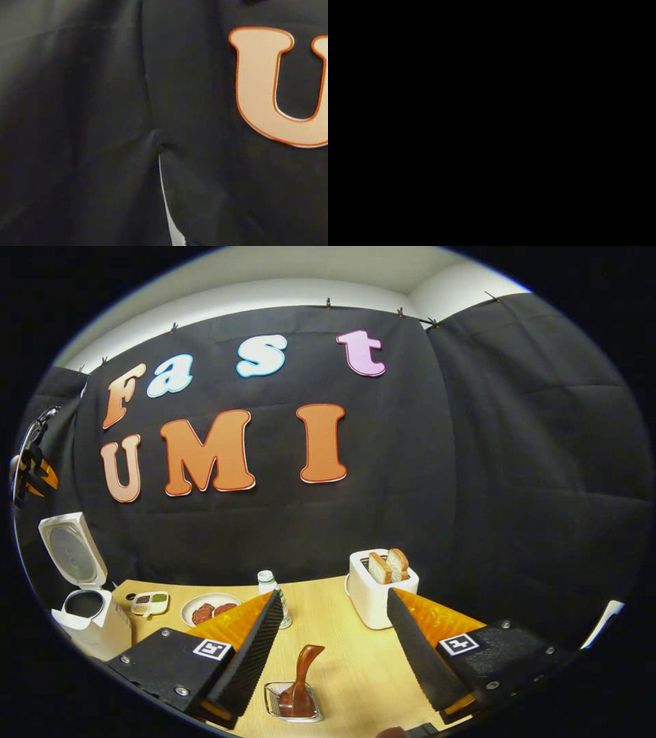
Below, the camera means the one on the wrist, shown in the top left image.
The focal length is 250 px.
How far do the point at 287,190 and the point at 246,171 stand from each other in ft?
0.45

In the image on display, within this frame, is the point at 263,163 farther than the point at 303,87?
Yes

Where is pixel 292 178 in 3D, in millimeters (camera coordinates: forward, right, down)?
(552, 323, 158)

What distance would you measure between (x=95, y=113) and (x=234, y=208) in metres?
0.56

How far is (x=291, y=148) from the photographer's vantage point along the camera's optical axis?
53.5 centimetres

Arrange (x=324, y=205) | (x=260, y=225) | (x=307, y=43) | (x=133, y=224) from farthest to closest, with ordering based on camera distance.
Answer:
(x=133, y=224) → (x=260, y=225) → (x=324, y=205) → (x=307, y=43)

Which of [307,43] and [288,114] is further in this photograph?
[288,114]

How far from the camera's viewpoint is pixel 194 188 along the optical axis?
84.9cm

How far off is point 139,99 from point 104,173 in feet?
0.87

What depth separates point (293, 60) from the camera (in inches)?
18.70

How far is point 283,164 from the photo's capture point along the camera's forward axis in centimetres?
56.4

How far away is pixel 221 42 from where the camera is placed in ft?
2.00

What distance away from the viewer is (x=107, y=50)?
64.9cm

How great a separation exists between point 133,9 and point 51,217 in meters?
0.67

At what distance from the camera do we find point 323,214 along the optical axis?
0.50m

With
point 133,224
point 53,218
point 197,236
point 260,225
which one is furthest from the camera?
point 197,236

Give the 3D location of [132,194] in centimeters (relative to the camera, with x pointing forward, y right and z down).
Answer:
(78.3, -11.3, 25.4)

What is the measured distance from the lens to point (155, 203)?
34.33 inches

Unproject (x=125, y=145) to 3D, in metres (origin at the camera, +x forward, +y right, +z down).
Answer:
(0.748, -0.118, 0.073)

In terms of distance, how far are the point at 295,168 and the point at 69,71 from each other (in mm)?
631

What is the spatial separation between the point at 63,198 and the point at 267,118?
0.57 m

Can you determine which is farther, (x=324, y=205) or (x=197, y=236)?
(x=197, y=236)

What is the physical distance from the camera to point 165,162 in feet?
2.82
